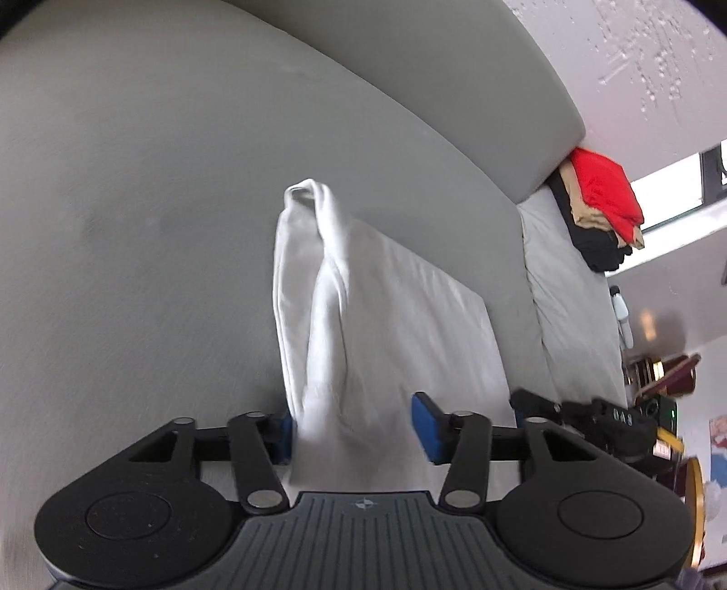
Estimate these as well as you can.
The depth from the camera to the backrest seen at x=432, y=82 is 40cm.
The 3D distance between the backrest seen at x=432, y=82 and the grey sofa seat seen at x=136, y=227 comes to 45cm.
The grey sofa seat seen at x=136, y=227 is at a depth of 13cm.
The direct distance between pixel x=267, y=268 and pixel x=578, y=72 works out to 75cm.
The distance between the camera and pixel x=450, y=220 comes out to 36cm.
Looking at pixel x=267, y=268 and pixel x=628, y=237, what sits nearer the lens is pixel x=267, y=268.
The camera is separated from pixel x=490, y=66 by 39cm.
